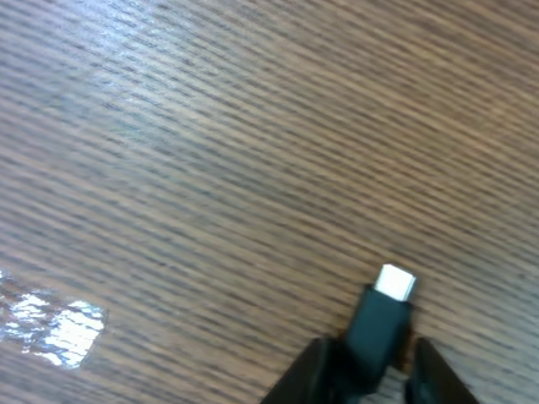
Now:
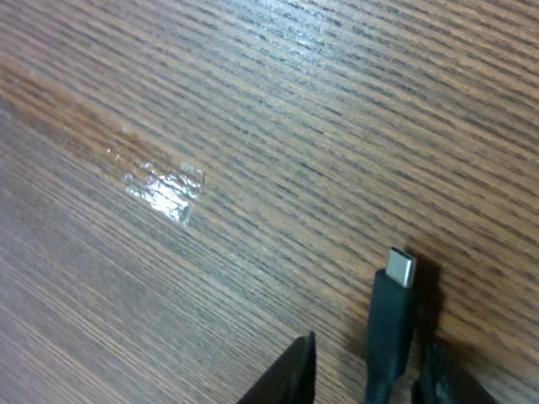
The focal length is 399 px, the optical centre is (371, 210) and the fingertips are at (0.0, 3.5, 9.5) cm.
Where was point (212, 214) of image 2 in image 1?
[117, 354]
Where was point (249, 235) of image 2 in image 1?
[167, 372]
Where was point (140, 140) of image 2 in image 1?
[10, 276]
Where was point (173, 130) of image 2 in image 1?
[61, 263]
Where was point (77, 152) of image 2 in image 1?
out of view
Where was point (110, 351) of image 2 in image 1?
out of view
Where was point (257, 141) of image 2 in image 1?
[177, 273]
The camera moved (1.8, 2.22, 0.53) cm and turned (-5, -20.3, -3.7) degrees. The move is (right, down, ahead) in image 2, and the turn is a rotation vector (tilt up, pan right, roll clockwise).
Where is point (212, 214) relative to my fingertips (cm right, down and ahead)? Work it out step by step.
Same point in image 1: (117, 354)
Lens distortion: small
With the camera's turn undone = (117, 354) rotated by (5, 20.3, 3.7) degrees = (282, 289)
Shift in y = 289 - 214 = 75 px
Pixels from centre = 289 - 210 = 79 px
Depth = (focal length * move down - pixels from centre * move ahead) / shift = (399 * 2.22 - 79 * 0.53) / 75 = (885.78 - 41.87) / 75 = 843.91 / 75 = 11.3 cm
Right of the camera = (x - centre x) * depth / focal length = (212 - 371) * 11.3 / 399 = -4.5 cm
Down from the camera = (y - centre y) * depth / focal length = (214 - 210) * 11.3 / 399 = 0.1 cm
Offset = (right, down, depth) - fingertips = (-4.5, 0.1, 11.3) - (0.0, 3.5, 9.5) = (-4.5, -3.4, 1.8) cm
Would the fingertips close on that exact spot? no
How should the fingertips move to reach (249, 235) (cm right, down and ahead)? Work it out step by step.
Same point in image 1: (167, 372)
Lens distortion: small
With the camera's turn undone = (167, 372) rotated by (5, 20.3, 3.7) degrees = (319, 311)
Shift in y = 311 - 235 = 76 px
Pixels from centre = 311 - 210 = 101 px
Depth = (focal length * move down - pixels from centre * move ahead) / shift = (399 * 2.22 - 101 * 0.53) / 76 = (885.78 - 53.53) / 76 = 832.25 / 76 = 11.0 cm
Right of the camera = (x - centre x) * depth / focal length = (249 - 371) * 11.0 / 399 = -3.4 cm
Down from the camera = (y - centre y) * depth / focal length = (235 - 210) * 11.0 / 399 = 0.7 cm
Offset = (right, down, depth) - fingertips = (-3.4, 0.7, 11.0) - (0.0, 3.5, 9.5) = (-3.4, -2.8, 1.5) cm
Would the fingertips close on that exact spot? no
